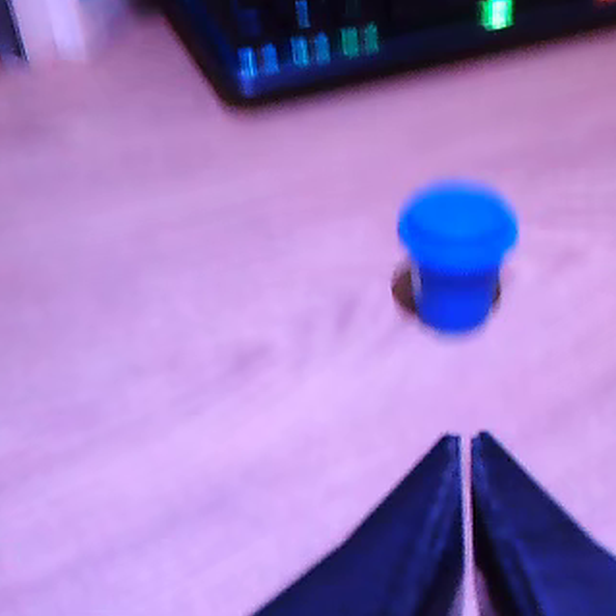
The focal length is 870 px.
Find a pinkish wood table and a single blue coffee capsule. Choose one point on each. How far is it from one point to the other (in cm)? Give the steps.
Pinkish wood table: at (97, 340), depth ≈ 27.6 cm
Single blue coffee capsule: at (456, 252), depth ≈ 25.2 cm
Difference across the image ≈ 11.6 cm
Depth difference = 27.6 - 25.2 = 2.4 cm
Distance = √(difference across the image² + depth difference²) = √(11.6² + 2.4²) = 11.8 cm
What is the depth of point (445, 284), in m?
0.26
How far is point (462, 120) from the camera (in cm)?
38.5
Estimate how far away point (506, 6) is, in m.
0.41
